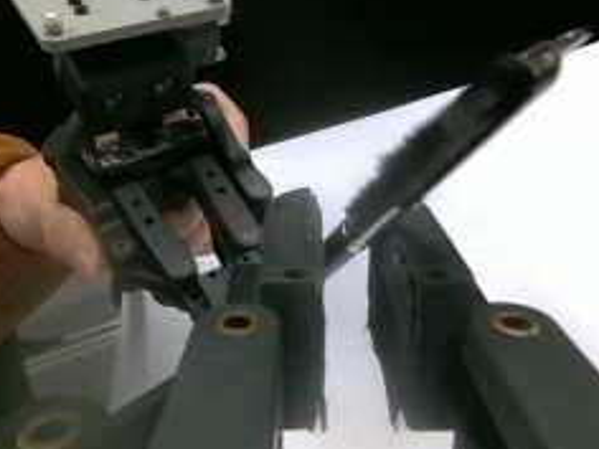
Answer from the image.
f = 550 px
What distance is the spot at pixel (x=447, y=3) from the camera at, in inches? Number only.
31.6
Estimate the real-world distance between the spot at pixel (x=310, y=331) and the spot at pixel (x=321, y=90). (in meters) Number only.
0.791
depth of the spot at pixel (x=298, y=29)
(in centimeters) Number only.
78.8
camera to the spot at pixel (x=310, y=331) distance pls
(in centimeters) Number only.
7.7
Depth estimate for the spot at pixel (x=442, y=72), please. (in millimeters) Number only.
852
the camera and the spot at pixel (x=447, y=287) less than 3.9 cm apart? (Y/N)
N.
